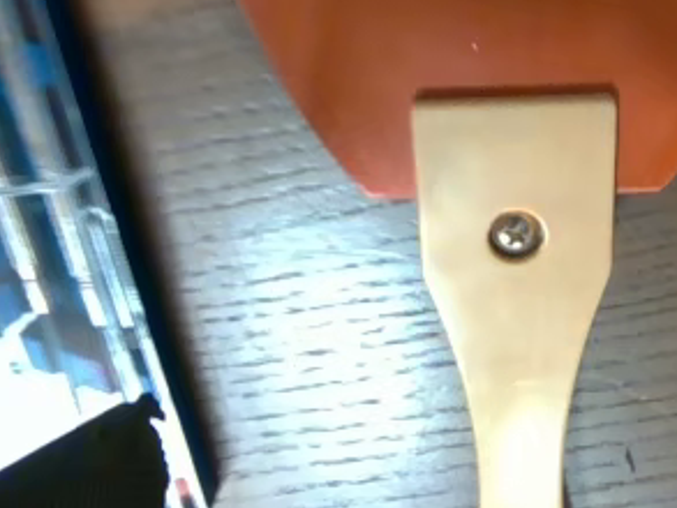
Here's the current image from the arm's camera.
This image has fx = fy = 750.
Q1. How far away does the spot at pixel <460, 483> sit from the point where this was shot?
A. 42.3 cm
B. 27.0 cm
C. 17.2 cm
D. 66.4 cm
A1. C

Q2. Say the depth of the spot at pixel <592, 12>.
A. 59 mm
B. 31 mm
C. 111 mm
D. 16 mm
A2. C

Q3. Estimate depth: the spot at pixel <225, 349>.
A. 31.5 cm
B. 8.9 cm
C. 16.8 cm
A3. C

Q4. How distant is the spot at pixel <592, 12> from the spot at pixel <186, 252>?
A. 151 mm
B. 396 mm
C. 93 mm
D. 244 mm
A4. C

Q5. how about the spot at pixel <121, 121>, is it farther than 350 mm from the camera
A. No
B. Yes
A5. A

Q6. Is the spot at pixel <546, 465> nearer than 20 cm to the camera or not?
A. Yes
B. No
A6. A

